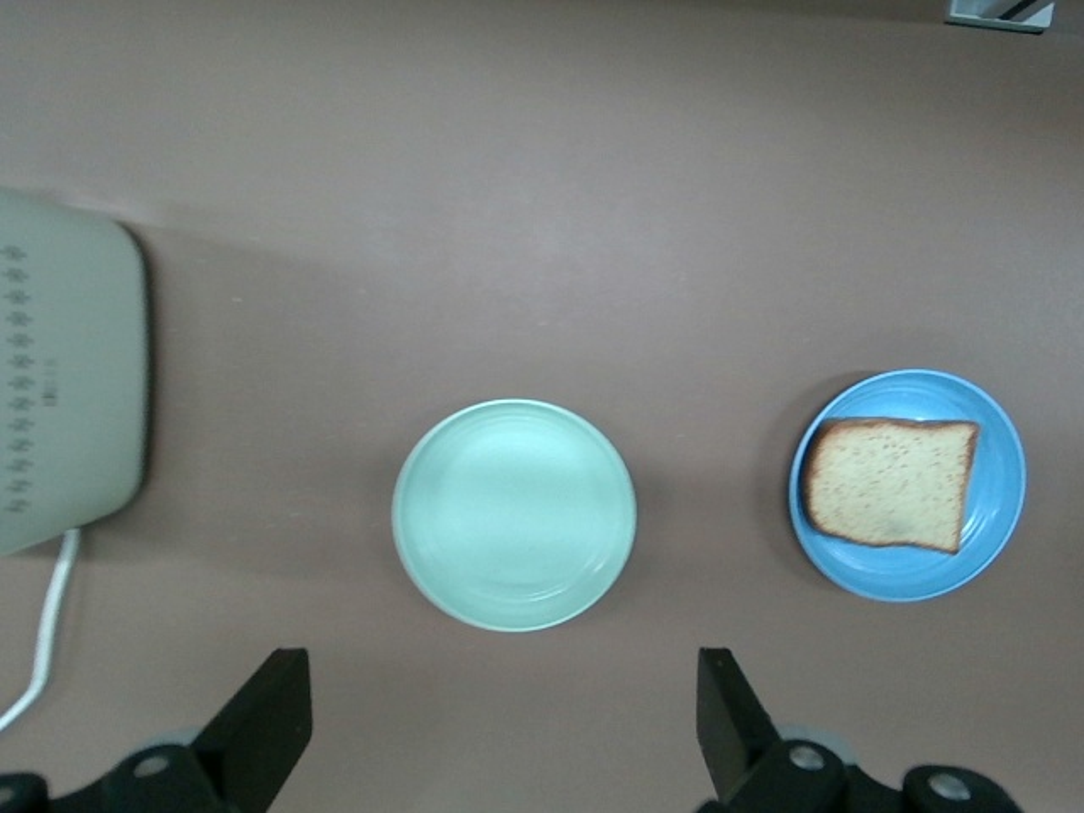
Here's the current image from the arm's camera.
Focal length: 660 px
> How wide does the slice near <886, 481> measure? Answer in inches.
5.4
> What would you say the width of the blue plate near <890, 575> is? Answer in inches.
7.8
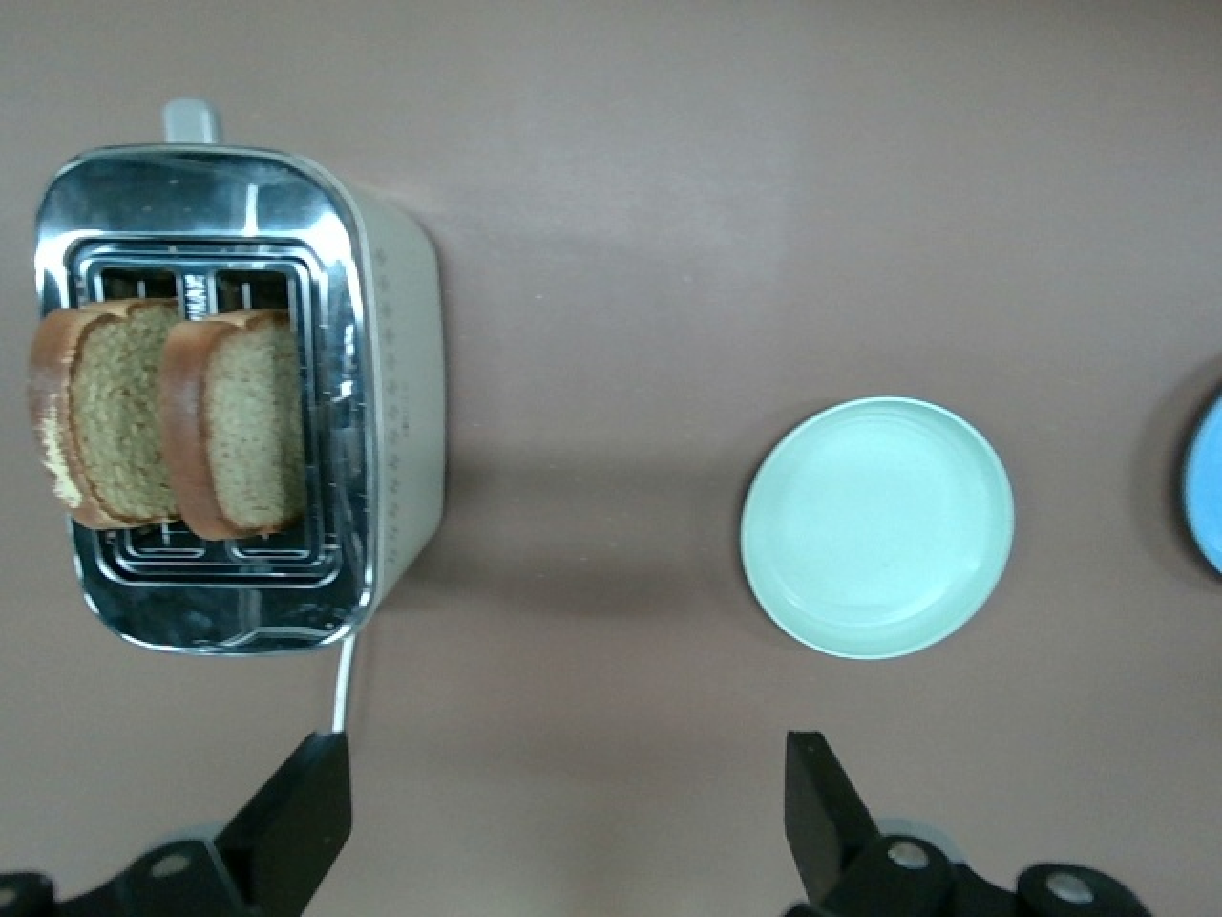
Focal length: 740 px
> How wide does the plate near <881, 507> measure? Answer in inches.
7.9
